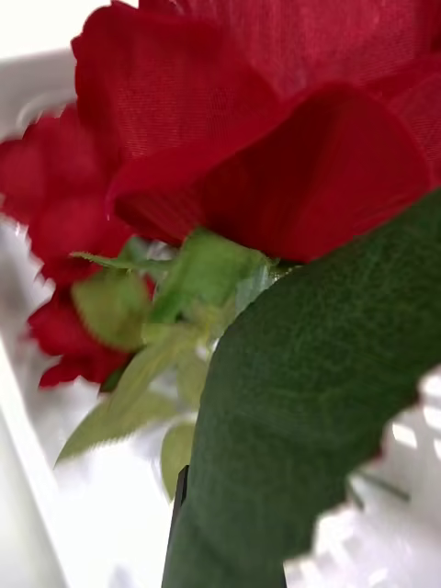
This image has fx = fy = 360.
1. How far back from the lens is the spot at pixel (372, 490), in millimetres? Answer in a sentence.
In camera coordinates, the spot at pixel (372, 490) has a depth of 284 millimetres.
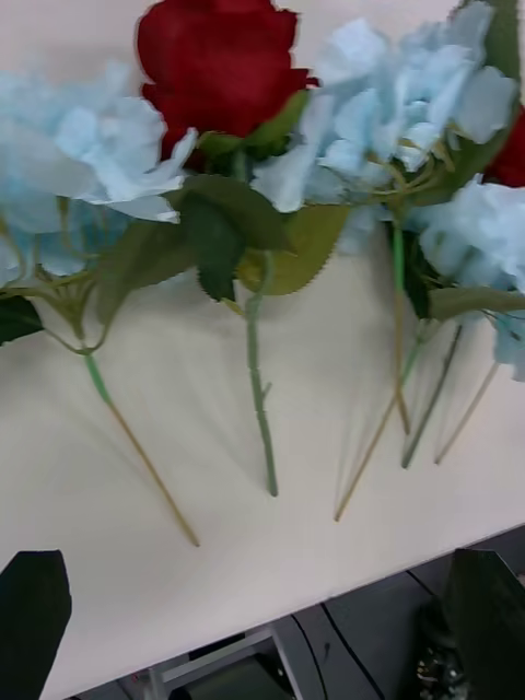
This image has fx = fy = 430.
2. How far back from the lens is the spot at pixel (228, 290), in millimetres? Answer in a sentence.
In camera coordinates, the spot at pixel (228, 290) has a depth of 212 millimetres.
